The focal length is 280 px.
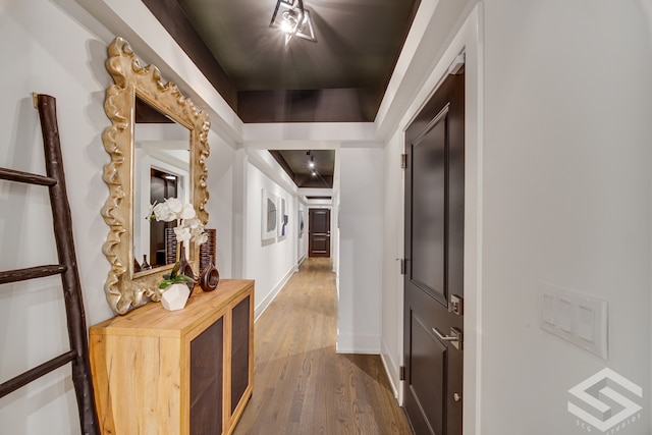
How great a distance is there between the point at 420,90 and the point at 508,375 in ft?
5.11

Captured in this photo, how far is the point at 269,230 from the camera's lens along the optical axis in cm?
477

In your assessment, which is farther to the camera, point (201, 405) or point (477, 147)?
point (201, 405)

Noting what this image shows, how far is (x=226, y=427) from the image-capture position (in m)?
1.69

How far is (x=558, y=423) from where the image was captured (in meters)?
0.66

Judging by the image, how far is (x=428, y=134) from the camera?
63.4 inches

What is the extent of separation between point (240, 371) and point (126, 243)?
1172mm

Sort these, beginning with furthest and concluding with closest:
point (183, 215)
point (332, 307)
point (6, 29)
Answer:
point (332, 307)
point (183, 215)
point (6, 29)

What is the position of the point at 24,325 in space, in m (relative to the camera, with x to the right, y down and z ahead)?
(-1.01, 0.36, 0.95)

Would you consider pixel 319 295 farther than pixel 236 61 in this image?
Yes

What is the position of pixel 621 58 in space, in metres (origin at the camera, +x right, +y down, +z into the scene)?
(0.53, -0.29, 0.51)

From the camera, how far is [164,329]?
3.87 feet

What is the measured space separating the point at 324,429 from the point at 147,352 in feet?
4.22

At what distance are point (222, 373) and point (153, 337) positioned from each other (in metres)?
0.62

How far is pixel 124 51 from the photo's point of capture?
131 centimetres

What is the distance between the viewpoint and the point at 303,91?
287 cm

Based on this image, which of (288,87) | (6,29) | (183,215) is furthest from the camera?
(288,87)

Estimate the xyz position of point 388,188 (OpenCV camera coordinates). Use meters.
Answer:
(0.58, -0.27, 2.63)

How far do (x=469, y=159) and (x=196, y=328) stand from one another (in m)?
1.38

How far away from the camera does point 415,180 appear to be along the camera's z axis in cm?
187

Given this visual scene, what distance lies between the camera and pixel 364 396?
86.5 inches

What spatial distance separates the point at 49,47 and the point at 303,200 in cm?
797
